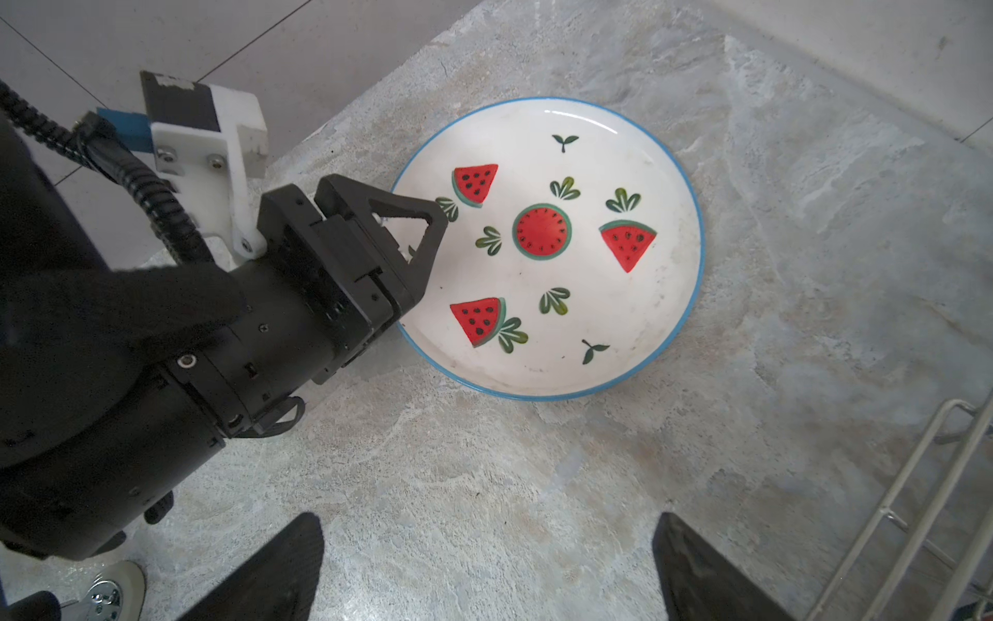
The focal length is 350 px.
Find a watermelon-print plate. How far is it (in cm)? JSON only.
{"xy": [563, 285], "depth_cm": 22.0}
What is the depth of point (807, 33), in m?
0.274
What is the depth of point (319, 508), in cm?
21.4
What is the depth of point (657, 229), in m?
0.221
